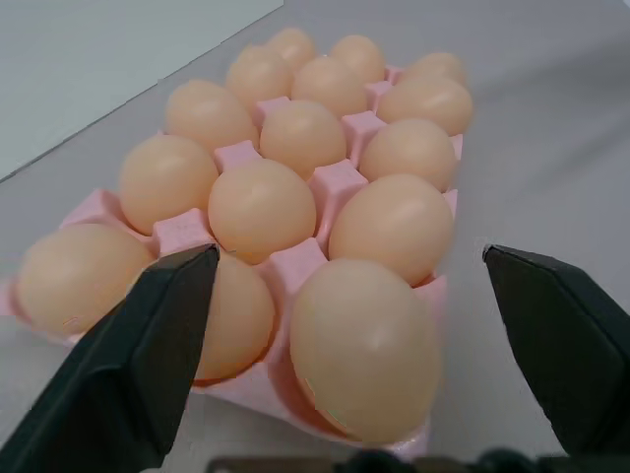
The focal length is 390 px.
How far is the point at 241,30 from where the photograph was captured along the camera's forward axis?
0.347 meters

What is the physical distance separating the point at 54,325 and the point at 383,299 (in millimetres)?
88

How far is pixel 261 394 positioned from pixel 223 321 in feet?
0.067

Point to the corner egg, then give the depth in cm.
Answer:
(364,349), 8.2 cm

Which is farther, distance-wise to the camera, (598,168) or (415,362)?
(598,168)

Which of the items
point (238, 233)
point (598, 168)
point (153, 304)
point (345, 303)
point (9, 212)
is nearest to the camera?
point (153, 304)

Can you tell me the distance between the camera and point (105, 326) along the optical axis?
0.064 meters

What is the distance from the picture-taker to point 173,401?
0.070 meters

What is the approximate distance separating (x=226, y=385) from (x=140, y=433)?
3.5 centimetres

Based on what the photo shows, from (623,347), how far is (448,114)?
14.2cm

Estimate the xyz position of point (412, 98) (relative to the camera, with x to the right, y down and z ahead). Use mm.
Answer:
(46, -66, 182)

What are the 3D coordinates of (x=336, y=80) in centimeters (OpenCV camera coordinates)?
(1.0, -7.7, 18.8)

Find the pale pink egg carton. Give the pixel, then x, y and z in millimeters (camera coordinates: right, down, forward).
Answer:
(340, 183), at (9, -21, 147)

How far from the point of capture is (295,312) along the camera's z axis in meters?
0.097

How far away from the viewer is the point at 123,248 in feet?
0.382

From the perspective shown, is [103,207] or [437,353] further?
[103,207]

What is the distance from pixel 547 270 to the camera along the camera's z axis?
78 mm

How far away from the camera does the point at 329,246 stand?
133 mm

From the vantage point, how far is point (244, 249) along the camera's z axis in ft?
0.406
